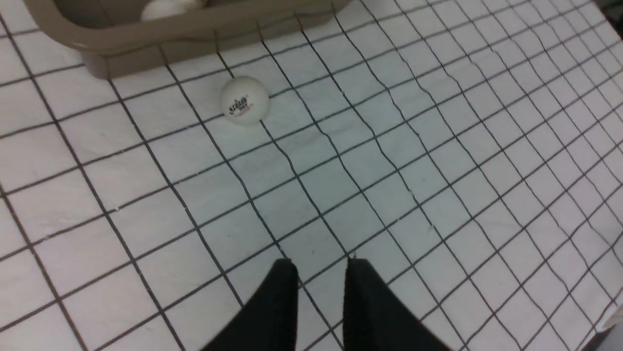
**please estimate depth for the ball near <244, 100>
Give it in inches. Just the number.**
13.9

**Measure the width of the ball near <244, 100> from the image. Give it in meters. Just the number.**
0.040

